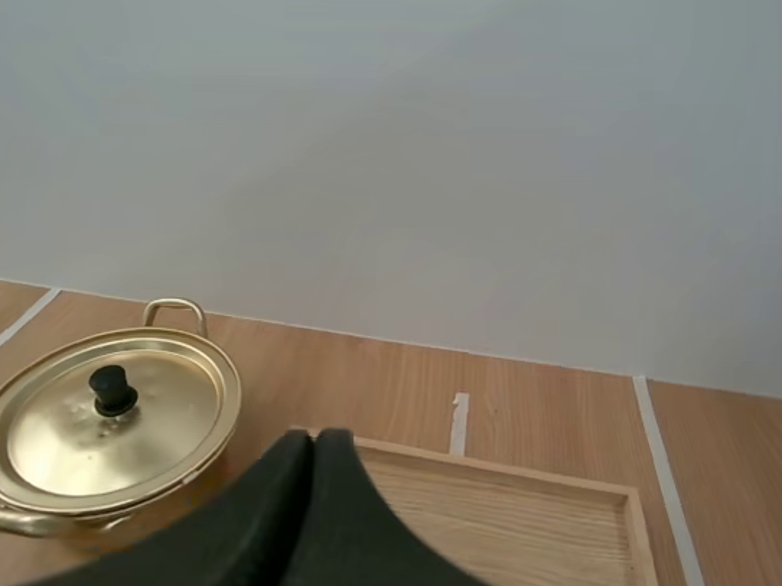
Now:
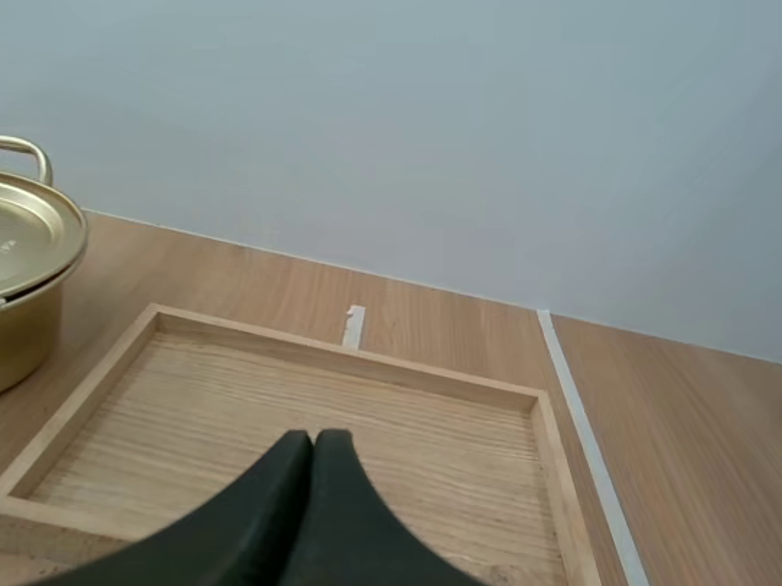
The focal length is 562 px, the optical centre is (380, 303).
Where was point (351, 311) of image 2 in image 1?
[456, 400]
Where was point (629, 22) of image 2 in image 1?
[705, 129]
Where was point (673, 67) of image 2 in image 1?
[754, 163]
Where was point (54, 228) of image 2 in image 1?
[217, 382]
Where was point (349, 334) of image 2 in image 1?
[456, 427]
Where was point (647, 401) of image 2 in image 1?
[744, 479]
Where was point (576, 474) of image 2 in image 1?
[666, 569]
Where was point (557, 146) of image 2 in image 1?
[641, 240]
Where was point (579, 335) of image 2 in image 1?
[676, 403]
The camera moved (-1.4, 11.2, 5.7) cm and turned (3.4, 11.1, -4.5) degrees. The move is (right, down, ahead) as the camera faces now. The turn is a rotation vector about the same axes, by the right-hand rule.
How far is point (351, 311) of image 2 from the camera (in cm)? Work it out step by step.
Same point in image 1: (456, 400)
Lens distortion: small
Without the rotation = (456, 400) rotated by (-3.4, -11.1, 4.5) degrees = (338, 436)
Disparity in y = 436 − 311 = 125 px
Pixels from centre = 436 − 303 = 133 px
Depth = (focal length × move down − pixels from centre × move ahead) ÷ disparity = (562 × 11.2 − 133 × 5.7) ÷ 125 = (6294.4 − 758.1) ÷ 125 = 5536.3 ÷ 125 = 44.3 cm
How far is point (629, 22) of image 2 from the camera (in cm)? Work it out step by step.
Same point in image 1: (705, 129)
Lens distortion: small
Without the rotation = (705, 129) rotated by (-3.4, -11.1, 4.5) degrees = (579, 197)
Disparity in y = 197 − 22 = 175 px
Pixels from centre = 197 − 303 = -106 px
Depth = (focal length × move down − pixels from centre × move ahead) ÷ disparity = (562 × 11.2 − (-106) × 5.7) ÷ 175 = (6294.4 − (-604.2)) ÷ 175 = 6898.6 ÷ 175 = 39.4 cm
